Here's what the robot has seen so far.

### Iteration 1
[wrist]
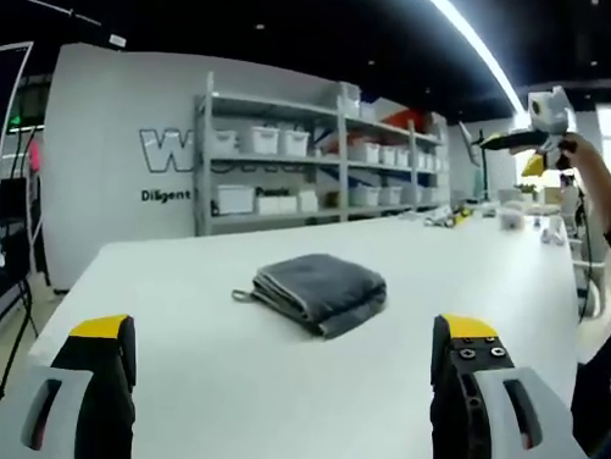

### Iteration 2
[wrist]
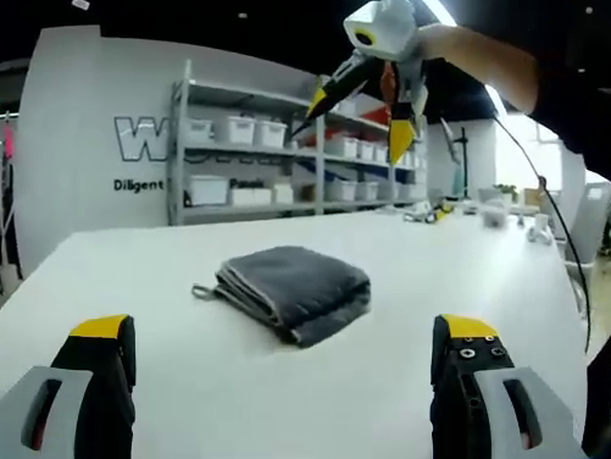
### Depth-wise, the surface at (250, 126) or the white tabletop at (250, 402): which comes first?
the white tabletop at (250, 402)

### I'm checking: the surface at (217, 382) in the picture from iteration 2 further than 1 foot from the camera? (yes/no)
no

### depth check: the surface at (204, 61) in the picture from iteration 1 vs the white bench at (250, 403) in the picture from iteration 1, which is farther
the surface at (204, 61) in the picture from iteration 1

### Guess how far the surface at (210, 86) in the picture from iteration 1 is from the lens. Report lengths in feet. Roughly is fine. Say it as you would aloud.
six feet

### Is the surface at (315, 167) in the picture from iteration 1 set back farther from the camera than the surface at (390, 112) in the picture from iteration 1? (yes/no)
no

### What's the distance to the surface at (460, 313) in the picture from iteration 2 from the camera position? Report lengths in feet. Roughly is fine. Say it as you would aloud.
one foot

